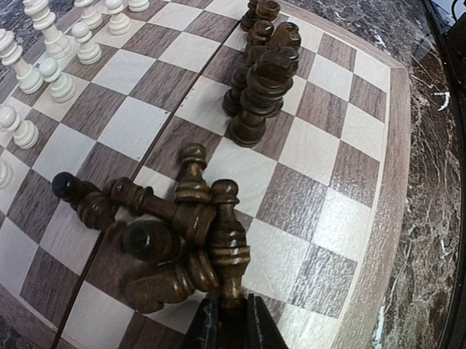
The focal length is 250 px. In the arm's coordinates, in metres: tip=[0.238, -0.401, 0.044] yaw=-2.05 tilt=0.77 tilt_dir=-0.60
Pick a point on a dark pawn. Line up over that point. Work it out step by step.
Dark pawn: at (193, 189)
Where the gripper would land: (230, 305)
Gap right in the picture ≈ -0.015 m
Gap up in the picture ≈ 0.047 m
Picture right, in the arm's axes = (cos(yaw), sin(yaw)) = (cos(-2.05), sin(-2.05)) = (-0.461, -0.887)
Picture up, in the arm's axes = (-sin(yaw), cos(yaw)) = (0.887, -0.461)
Move = gap right · picture right + gap up · picture up = -0.015 · (-0.461, -0.887) + 0.047 · (0.887, -0.461) = (0.049, -0.008) m
Goal = tip + move = (0.238, -0.401) + (0.049, -0.008) = (0.287, -0.409) m
Distance to move = √(0.049² + (-0.008)²) = 0.050 m
Lined up to begin with (within 0.02 m)? 0.050 ≥ 0.02, so no
